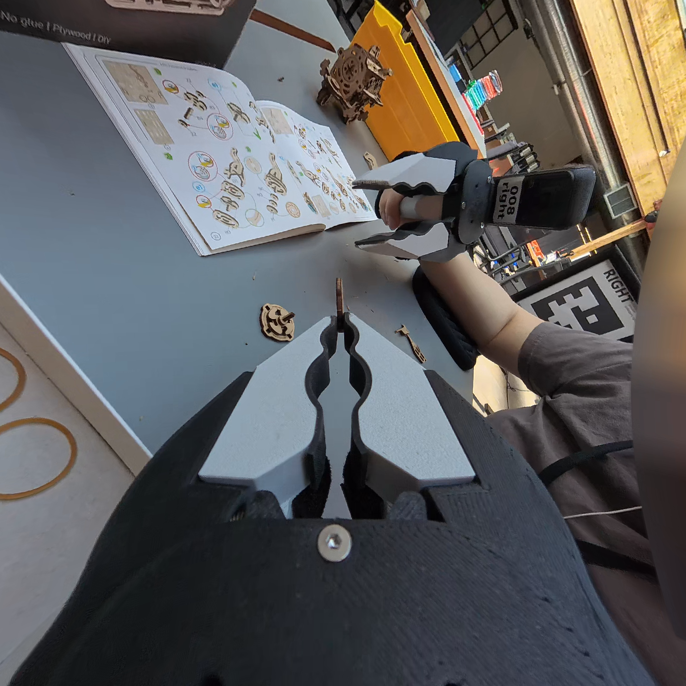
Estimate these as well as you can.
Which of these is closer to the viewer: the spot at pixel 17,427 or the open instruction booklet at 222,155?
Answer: the spot at pixel 17,427
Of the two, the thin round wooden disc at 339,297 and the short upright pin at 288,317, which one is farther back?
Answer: the short upright pin
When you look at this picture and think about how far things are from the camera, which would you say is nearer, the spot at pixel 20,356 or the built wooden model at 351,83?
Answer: the spot at pixel 20,356
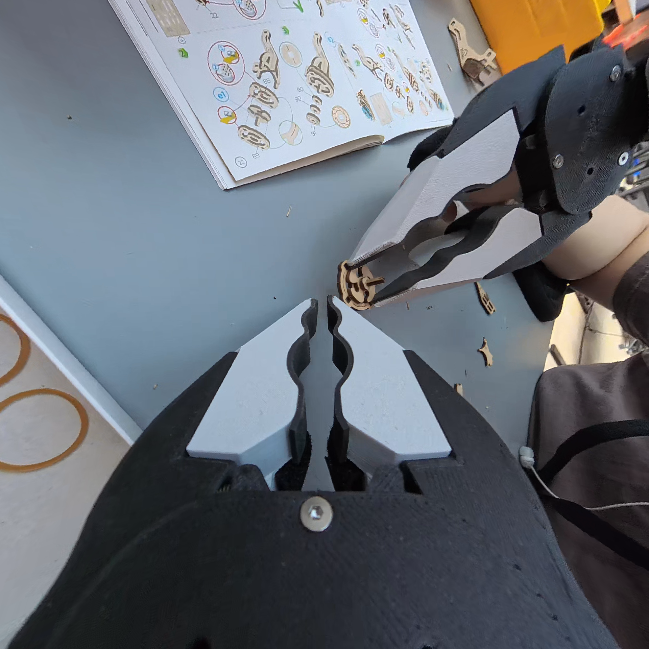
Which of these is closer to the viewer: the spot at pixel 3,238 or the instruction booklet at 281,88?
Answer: the spot at pixel 3,238
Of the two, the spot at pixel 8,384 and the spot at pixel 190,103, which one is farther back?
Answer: the spot at pixel 190,103
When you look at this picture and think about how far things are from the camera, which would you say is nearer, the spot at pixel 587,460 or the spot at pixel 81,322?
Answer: the spot at pixel 81,322
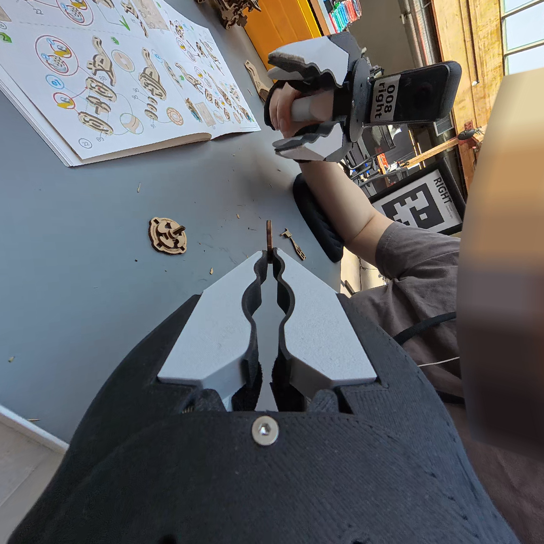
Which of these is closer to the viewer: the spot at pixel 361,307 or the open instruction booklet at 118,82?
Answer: the open instruction booklet at 118,82
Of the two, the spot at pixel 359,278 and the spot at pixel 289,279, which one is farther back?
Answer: the spot at pixel 359,278
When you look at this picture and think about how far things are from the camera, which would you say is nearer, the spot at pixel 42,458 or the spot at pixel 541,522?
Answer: the spot at pixel 42,458
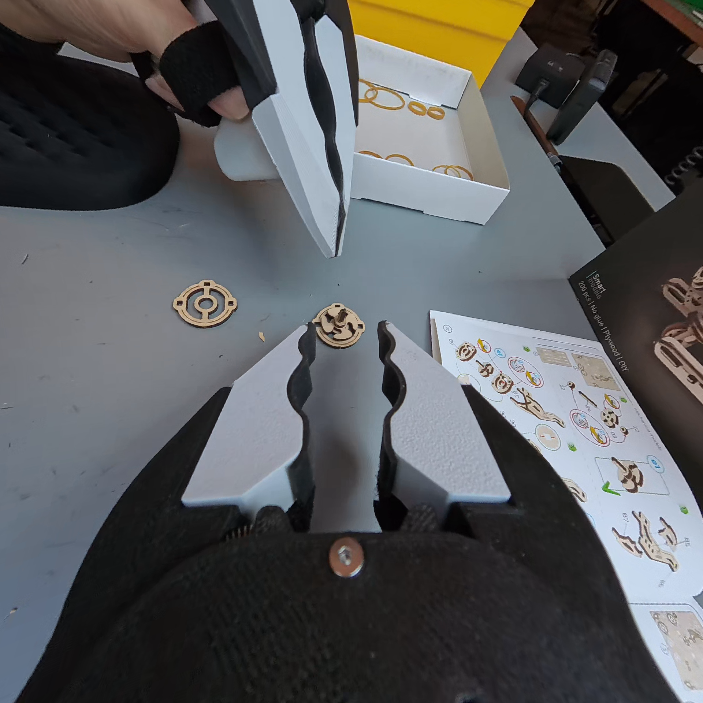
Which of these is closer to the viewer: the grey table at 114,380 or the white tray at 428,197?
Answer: the grey table
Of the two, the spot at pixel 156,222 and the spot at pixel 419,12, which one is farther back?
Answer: the spot at pixel 419,12
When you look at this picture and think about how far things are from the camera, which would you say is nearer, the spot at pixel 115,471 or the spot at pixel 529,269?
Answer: the spot at pixel 115,471
